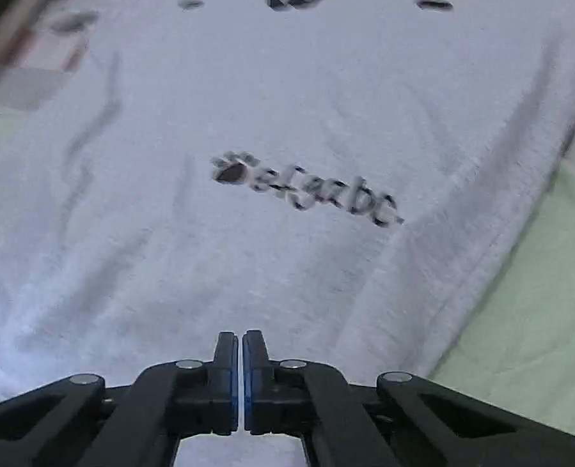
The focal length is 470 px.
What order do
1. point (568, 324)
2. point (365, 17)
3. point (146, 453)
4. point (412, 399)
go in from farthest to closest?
point (365, 17) > point (568, 324) > point (412, 399) > point (146, 453)

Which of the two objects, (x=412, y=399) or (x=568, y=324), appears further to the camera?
(x=568, y=324)

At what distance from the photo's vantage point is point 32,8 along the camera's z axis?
57.7cm

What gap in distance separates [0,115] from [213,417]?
1.860ft

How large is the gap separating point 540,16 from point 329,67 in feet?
0.583

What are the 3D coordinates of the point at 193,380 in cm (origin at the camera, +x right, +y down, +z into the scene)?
(-2.0, 3.2, 9.7)

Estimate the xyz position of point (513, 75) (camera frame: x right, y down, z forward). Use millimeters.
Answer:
(159, -108, 292)

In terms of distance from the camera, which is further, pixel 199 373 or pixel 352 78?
pixel 352 78

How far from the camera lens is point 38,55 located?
20.45 inches

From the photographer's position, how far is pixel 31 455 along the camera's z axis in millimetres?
57

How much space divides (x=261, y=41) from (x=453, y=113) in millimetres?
181

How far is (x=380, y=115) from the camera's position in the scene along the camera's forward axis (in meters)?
0.323

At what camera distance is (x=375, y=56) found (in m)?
0.345

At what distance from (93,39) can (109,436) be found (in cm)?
51.5

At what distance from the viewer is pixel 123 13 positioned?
47.3 cm

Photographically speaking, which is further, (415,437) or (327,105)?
(327,105)

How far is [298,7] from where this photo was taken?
1.280ft

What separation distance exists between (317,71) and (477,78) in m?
0.124

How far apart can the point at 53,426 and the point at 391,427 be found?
0.200 feet

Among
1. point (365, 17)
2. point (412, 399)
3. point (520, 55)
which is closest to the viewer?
point (412, 399)

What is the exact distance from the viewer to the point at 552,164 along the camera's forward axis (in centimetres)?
26.7

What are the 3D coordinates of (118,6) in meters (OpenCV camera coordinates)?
(-0.191, -0.267, 0.484)

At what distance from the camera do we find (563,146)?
10.73 inches
